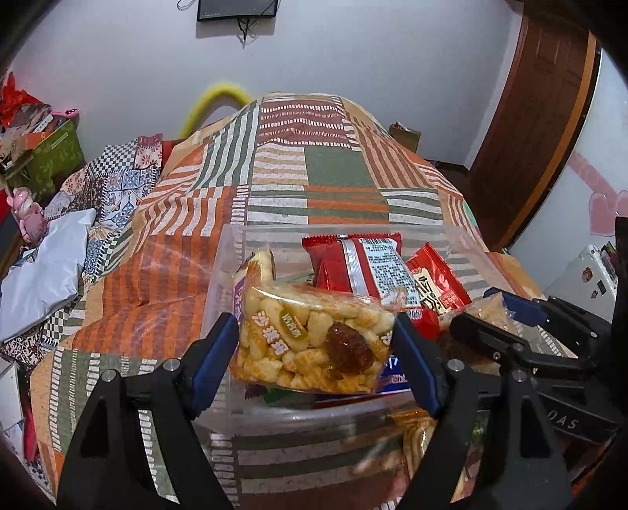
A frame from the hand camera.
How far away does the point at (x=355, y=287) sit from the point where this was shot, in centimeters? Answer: I'd estimate 15.0 centimeters.
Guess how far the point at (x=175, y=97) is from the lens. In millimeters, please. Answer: Roughly 970 millimeters from the viewpoint.
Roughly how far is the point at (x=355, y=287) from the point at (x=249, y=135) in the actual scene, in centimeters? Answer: I get 39.0 centimeters.
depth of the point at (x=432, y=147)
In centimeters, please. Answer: Maybe 172.4 centimeters.
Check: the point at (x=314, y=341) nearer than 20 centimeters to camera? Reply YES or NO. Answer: YES
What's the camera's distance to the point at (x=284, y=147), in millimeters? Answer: Depth: 390 millimeters.
